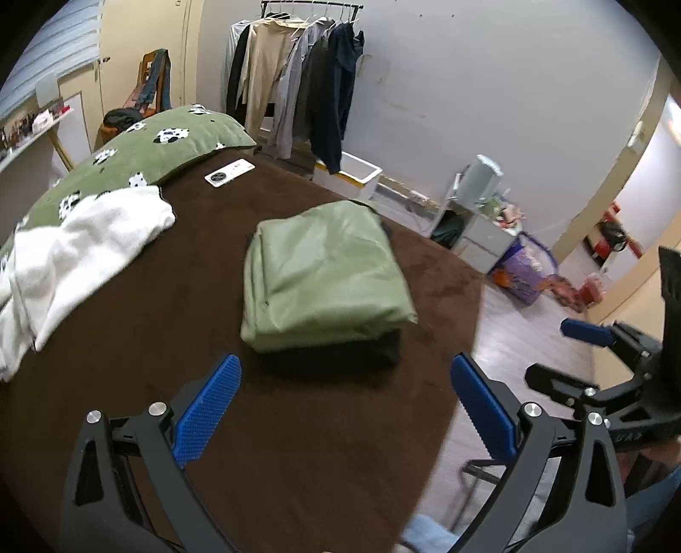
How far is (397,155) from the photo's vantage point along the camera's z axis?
4.700 feet

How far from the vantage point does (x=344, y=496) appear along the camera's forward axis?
1.078ft

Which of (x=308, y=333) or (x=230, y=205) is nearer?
(x=308, y=333)

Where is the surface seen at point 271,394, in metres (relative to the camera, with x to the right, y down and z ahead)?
(-0.124, 0.201, 0.417)

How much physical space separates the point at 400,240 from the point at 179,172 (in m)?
0.77

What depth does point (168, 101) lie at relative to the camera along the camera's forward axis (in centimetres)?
119.5

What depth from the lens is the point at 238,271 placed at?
0.55 m

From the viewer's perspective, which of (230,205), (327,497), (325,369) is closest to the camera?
(327,497)

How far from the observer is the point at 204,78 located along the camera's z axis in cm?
151.3

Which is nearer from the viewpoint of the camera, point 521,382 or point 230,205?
point 230,205

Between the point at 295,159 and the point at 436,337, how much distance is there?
1.55m

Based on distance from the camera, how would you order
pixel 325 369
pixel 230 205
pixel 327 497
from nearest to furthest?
pixel 327 497, pixel 325 369, pixel 230 205

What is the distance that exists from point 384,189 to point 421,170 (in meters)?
0.29

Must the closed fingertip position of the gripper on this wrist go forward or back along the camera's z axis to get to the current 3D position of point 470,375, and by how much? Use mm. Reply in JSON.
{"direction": "back", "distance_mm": 41}

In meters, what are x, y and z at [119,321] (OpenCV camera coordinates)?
(-0.482, 0.087, 0.407)

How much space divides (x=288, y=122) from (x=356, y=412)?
4.159 ft

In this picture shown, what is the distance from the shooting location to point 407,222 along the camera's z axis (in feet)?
5.08

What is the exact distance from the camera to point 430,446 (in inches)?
16.03

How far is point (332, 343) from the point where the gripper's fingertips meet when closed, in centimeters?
30.4

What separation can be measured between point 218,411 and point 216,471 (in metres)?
0.38

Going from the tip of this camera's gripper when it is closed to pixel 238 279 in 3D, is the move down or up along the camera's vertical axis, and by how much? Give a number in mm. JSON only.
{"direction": "up", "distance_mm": 39}

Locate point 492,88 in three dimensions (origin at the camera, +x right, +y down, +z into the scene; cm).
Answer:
(77.2, -98.8, 87.9)

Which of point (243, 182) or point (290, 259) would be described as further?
point (243, 182)

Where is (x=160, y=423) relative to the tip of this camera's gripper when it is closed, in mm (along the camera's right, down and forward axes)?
(-57, 10, -73)

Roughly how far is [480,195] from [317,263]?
997 millimetres

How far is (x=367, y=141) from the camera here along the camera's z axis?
4.763 feet

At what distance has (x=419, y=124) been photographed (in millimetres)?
1232
